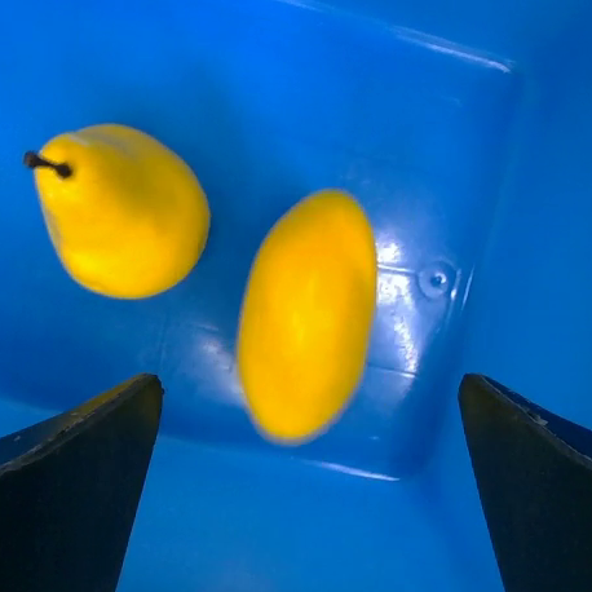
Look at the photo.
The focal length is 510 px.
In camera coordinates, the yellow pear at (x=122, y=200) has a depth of 20 cm.
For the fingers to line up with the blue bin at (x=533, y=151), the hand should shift 11 cm to the right.
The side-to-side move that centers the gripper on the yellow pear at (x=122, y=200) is 7 cm to the left.
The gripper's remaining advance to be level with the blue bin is 15 cm.
